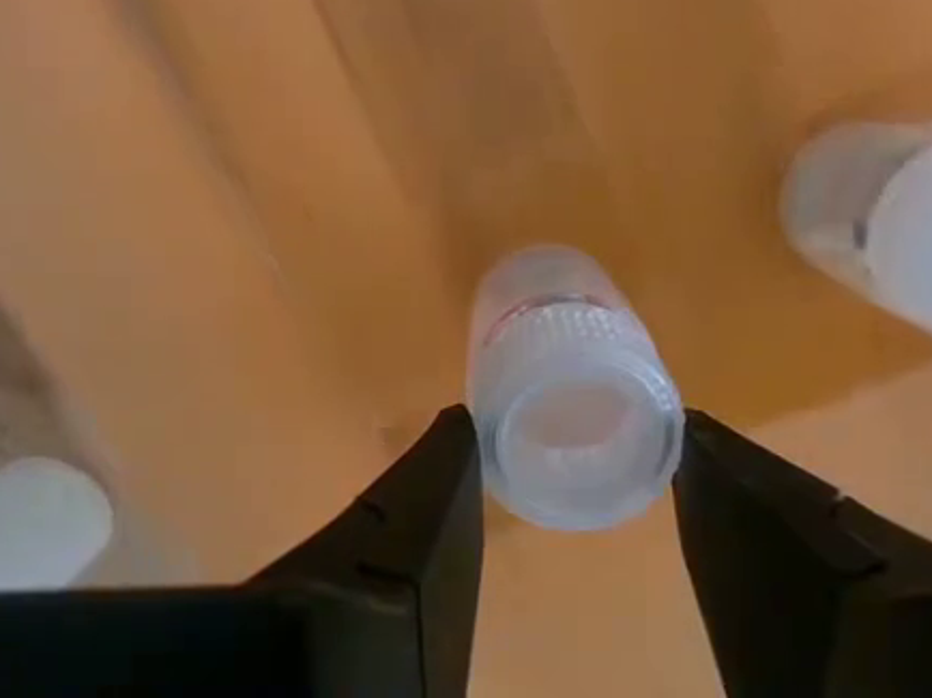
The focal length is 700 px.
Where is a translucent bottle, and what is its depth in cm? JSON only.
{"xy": [578, 413], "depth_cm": 9.8}
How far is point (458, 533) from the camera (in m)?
0.078
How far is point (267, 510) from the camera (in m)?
0.182
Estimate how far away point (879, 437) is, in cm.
17.4
